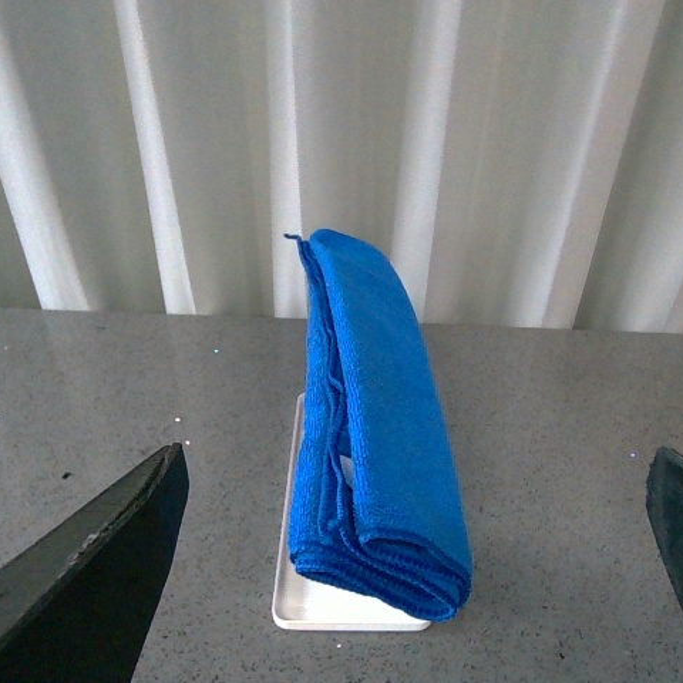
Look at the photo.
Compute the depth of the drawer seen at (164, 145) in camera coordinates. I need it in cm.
Drawer not visible

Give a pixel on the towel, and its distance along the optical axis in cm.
(382, 413), 33.1 cm

